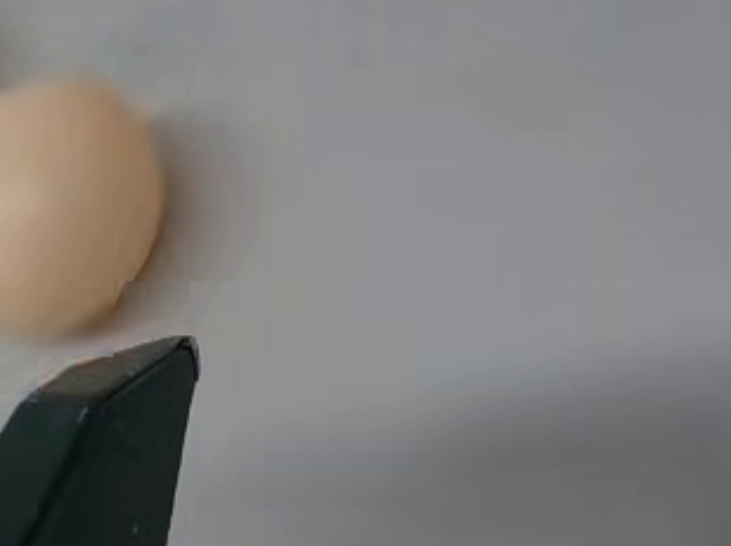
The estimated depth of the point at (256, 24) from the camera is 0.191 m.
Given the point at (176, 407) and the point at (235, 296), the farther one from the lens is the point at (235, 296).
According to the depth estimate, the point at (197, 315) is 0.169 m from the camera.
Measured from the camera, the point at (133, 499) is 0.080 m away.
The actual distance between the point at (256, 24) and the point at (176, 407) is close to 0.116 m.
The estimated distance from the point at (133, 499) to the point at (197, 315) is 0.091 m.
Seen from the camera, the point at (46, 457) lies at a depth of 0.069 m.
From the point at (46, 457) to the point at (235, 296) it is 0.100 m.
